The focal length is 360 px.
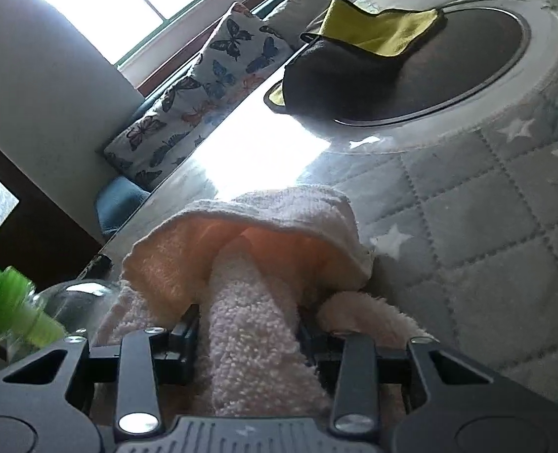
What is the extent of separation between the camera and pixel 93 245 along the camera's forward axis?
1.85 m

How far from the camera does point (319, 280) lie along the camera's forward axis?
0.14 m

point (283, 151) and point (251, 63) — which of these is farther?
point (251, 63)

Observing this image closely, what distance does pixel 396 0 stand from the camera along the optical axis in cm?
50.9

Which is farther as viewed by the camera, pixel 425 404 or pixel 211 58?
pixel 211 58

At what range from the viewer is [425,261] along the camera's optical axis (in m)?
0.17

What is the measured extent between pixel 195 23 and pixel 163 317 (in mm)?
2820

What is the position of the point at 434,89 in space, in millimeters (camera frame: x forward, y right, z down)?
(269, 132, -113)

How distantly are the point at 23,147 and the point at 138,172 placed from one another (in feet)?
2.23

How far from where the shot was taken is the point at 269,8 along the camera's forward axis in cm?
201.1

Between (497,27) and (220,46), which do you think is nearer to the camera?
(497,27)

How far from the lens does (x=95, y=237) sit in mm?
1820

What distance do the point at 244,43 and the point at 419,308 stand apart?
6.477 ft

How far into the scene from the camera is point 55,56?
1.52 meters

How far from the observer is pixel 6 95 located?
1.43 m

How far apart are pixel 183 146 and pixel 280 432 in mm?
1741

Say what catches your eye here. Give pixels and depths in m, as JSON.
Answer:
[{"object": "dark round inset", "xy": [458, 67], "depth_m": 0.267}]

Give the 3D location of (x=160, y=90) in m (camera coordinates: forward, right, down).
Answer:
(1.855, -0.650, -0.765)
